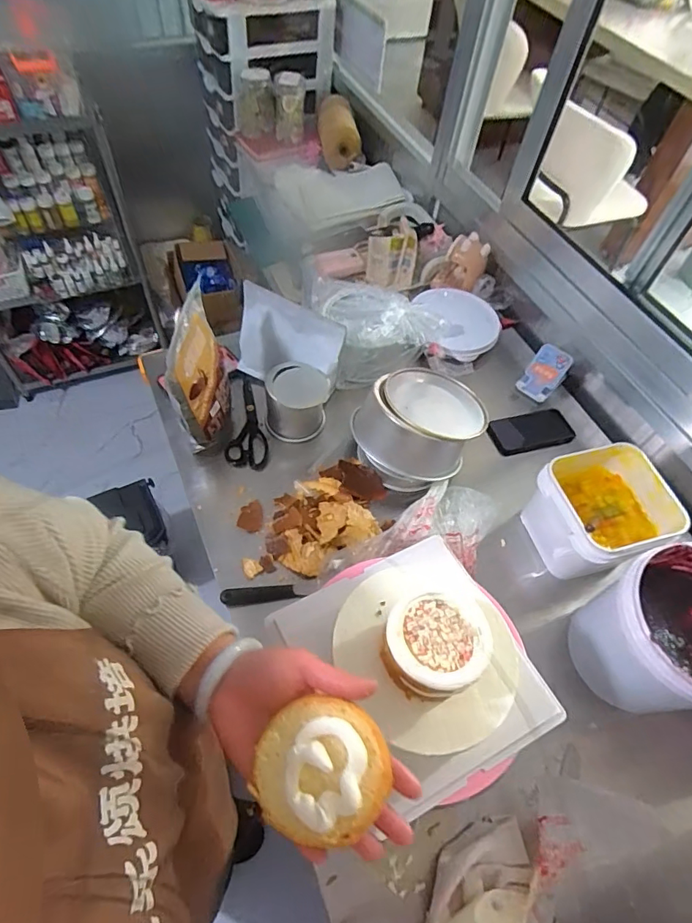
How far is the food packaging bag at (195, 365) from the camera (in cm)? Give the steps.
Edges: (196, 281), (203, 450)
Real size ≈ 27.6 cm
Apparent size = √((203 − 196)² + (450 − 281)²) = 169 px
Focal length ≈ 490 px
Distance = focal length × real size ÷ apparent size = 490 × 27.6 ÷ 169 = 80.0 cm
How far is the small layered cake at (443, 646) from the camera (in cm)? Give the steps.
Edges: (381, 647), (493, 647)
Real size ≈ 11.3 cm
Apparent size = 493 − 381 = 112 px
Distance = focal length × real size ÷ apparent size = 490 × 11.3 ÷ 112 = 49.4 cm
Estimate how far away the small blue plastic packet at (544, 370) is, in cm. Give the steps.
Edges: (561, 350), (528, 399)
Real size ≈ 11.6 cm
Apparent size = √((561 − 528)² + (399 − 350)²) = 59 px
Distance = focal length × real size ÷ apparent size = 490 × 11.6 ÷ 59 = 96.3 cm
